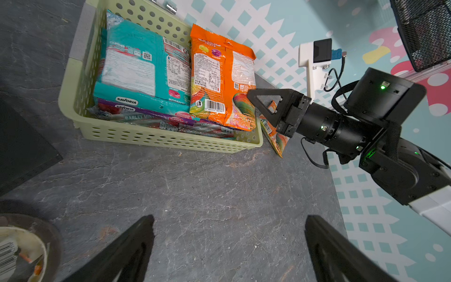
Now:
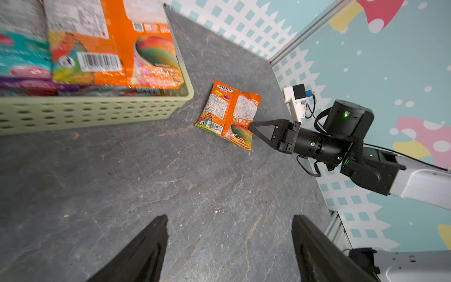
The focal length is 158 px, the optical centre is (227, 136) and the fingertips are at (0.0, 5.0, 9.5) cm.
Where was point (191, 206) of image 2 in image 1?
[238, 233]
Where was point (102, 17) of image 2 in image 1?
[219, 78]
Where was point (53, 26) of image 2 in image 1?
[196, 82]
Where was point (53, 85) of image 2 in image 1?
[183, 120]
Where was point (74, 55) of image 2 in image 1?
[203, 100]
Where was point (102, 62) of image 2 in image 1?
[216, 106]
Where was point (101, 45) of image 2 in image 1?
[216, 96]
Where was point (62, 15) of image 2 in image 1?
[201, 76]
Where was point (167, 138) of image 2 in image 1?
[230, 169]
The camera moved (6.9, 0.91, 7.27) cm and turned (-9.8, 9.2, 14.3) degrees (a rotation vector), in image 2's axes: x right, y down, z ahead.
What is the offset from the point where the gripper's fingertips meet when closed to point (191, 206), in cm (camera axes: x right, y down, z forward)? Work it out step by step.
In image 1: (238, 233)
Lens distortion: small
With the camera's turn undone = (238, 233) rotated by (9.8, -9.2, -14.3) degrees = (231, 197)
Disparity in x = 231 - 191 = 40 px
Pixels from centre = 231 - 227 = 4 px
Depth = (focal length · move right - pixels from centre · move ahead) / disparity = (158 · 6.9 - 4 · 7.27) / 40 = (1090.2 - 29.08) / 40 = 1061.12 / 40 = 26.5 cm
Right of the camera ≈ -6.0 cm
Down from the camera ≈ 10.9 cm
From the fingertips = (right, down, depth) - fingertips = (-6.0, 10.9, 26.5) - (0.0, 5.0, 9.5) = (-6.0, 5.9, 17.0) cm
Between the fingers? no
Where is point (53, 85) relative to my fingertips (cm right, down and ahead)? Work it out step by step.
In image 1: (183, 120)
Lens distortion: small
With the camera's turn undone = (183, 120) rotated by (9.8, -9.2, -14.3) degrees = (146, 106)
Disparity in x = 146 - 53 = 93 px
Pixels from centre = 146 - 227 = -81 px
Depth = (focal length · move right - pixels from centre · move ahead) / disparity = (158 · 6.9 - (-81) · 7.27) / 93 = (1090.2 - (-588.87)) / 93 = 1679.07 / 93 = 18.1 cm
Right of the camera ≈ -20.0 cm
Down from the camera ≈ -5.5 cm
From the fingertips = (right, down, depth) - fingertips = (-20.0, -5.5, 18.1) - (0.0, 5.0, 9.5) = (-20.0, -10.5, 8.6) cm
Between the fingers? no
